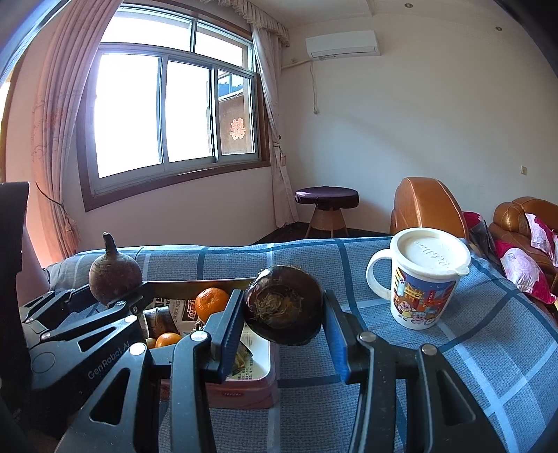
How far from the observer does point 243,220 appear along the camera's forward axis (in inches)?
79.32

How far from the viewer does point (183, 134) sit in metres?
1.383

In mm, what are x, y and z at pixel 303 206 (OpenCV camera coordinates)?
(264, -393, 2515)

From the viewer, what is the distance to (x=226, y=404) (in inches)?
5.43

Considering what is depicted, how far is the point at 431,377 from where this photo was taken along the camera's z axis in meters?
0.049

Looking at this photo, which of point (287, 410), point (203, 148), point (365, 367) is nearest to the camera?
point (365, 367)

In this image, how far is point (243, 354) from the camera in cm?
17.6

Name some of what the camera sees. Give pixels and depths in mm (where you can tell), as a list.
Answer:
- lidded mug (423, 279): 171 mm
- blue checked cloth (488, 348)
- dark brown fruit (283, 305): 102 mm

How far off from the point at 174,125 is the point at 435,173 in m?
2.458

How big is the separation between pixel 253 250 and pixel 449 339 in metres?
0.301

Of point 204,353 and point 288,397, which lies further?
point 288,397

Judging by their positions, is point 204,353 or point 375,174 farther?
point 375,174

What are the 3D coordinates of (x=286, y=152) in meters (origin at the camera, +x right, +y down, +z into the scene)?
(0.058, -1.051, 2.422)

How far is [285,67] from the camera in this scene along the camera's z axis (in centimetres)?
197.1

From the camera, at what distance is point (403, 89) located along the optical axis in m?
1.547

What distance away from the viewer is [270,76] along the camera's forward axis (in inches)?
69.08

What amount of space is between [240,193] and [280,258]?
5.635ft

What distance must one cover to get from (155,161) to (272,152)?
132.6 cm
